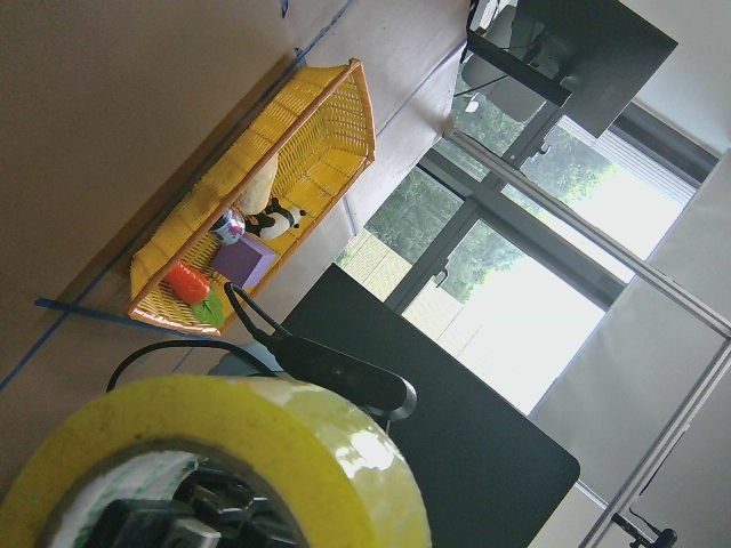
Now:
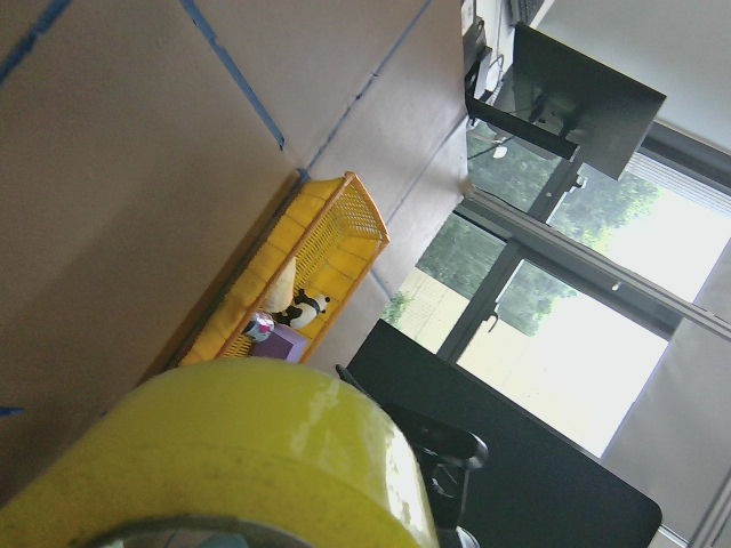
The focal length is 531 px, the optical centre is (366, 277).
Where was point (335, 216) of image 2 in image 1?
[323, 118]
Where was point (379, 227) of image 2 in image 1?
[368, 140]
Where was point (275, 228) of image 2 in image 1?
[261, 115]
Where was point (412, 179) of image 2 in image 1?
[401, 102]
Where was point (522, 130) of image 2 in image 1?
[514, 69]
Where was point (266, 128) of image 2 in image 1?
out of view
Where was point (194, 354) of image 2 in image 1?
[154, 246]
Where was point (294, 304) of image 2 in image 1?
[266, 212]
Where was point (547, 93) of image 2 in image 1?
[549, 30]
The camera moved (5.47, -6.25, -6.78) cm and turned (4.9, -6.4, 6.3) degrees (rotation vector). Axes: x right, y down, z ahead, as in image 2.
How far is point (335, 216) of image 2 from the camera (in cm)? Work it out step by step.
Match in image 1: (323, 118)
Lens distortion: small
Without the rotation = (323, 118) rotated by (-4.9, 6.4, -6.3) degrees = (368, 169)
Shift in y = 169 − 216 = -47 px
Pixels from centre = 169 − 277 = -108 px
Depth = (focal length × move down − pixels from centre × move ahead) ÷ shift = (531 × (-6.25) − (-108) × (-6.78)) ÷ (-47) = (-3318.75 − 732.24) ÷ (-47) = -4050.99 ÷ (-47) = 86.2 cm
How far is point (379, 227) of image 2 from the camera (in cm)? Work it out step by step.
Match in image 1: (368, 140)
Lens distortion: small
Without the rotation = (368, 140) rotated by (-4.9, 6.4, -6.3) degrees = (414, 184)
Shift in y = 184 − 227 = -43 px
Pixels from centre = 184 − 277 = -93 px
Depth = (focal length × move down − pixels from centre × move ahead) ÷ shift = (531 × (-6.25) − (-93) × (-6.78)) ÷ (-43) = (-3318.75 − 630.54) ÷ (-43) = -3949.29 ÷ (-43) = 91.8 cm
